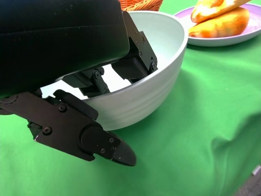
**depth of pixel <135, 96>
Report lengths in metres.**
0.139 m

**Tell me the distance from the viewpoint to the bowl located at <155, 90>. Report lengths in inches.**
5.7 in

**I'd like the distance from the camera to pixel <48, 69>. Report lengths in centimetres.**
7.3 cm

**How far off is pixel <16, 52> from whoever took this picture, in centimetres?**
6.3 cm

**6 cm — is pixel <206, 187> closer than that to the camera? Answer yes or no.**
no

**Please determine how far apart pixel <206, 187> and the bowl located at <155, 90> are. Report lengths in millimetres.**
103 mm

